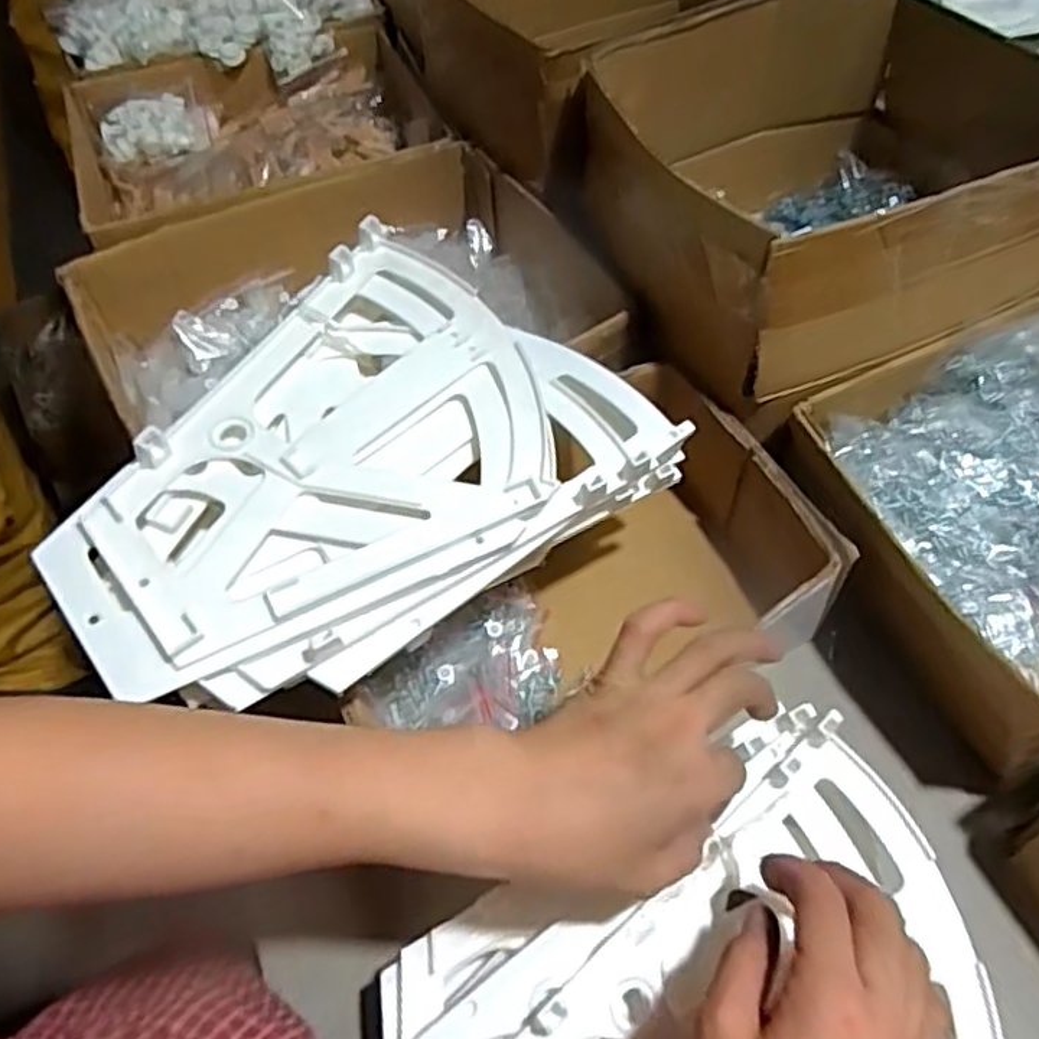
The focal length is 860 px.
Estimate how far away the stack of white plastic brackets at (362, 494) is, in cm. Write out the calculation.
Edge pixels: (138, 701), (527, 329)
Real span ≈ 30.1 cm
Span in pixels = √((527 - 138)² + (701 - 329)²) = 538 px
Distance from the camera = focal length × real span / span in pixels = 860 × 30.1 / 538 = 48.1 cm
